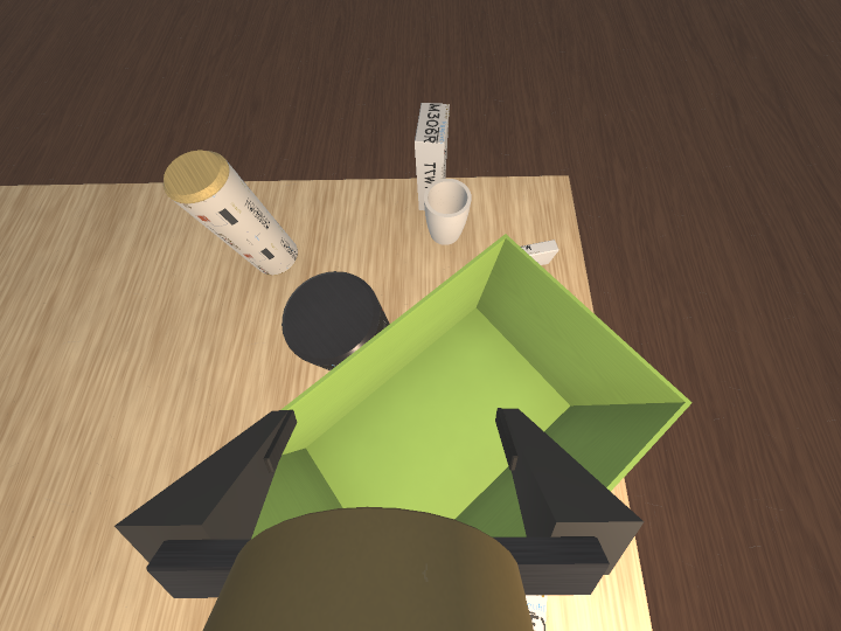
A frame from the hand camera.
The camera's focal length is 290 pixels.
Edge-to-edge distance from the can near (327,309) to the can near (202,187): 9.6 centimetres
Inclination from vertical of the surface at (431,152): 0 deg
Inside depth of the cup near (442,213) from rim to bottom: 5.6 centimetres
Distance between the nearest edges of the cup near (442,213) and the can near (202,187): 15.8 centimetres
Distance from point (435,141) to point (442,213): 8.7 centimetres
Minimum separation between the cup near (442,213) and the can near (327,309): 11.0 centimetres
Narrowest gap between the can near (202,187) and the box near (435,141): 16.0 centimetres
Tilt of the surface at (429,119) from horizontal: 0 deg
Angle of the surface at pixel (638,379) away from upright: 0 deg
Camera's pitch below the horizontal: 72 deg
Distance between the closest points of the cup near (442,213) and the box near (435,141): 0.5 centimetres
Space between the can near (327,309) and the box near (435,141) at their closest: 15.0 centimetres
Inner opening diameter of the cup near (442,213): 4.2 centimetres
